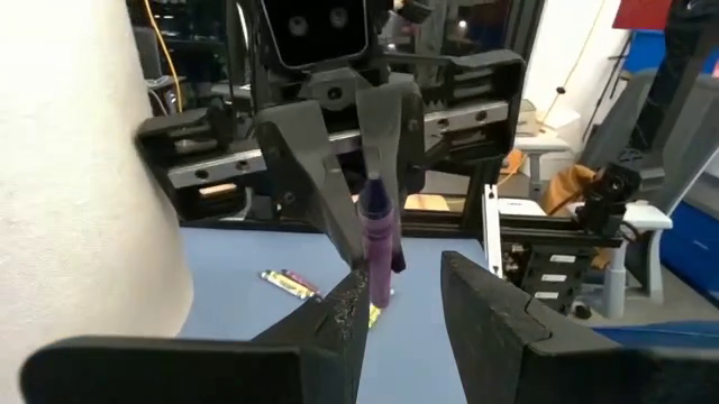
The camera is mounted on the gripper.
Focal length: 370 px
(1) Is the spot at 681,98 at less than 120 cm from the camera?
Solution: Yes.
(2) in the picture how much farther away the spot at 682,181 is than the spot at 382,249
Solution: 88.0 cm.
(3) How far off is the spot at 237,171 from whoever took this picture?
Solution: 17.9 cm.
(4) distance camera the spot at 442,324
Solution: 46.3 cm.
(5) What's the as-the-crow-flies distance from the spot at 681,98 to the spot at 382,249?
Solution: 64.5 cm.
